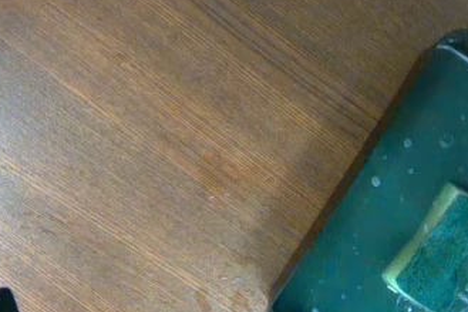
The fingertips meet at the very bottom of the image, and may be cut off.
**Does the end effector need a leftward or rightward shift to align with the black plastic tray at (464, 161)?**
Right

**how much distance between gripper fingers and the sponge**
Approx. 310 millimeters

**Determine the axial distance between the fingertips and the black plastic tray.**
Approx. 261 millimeters

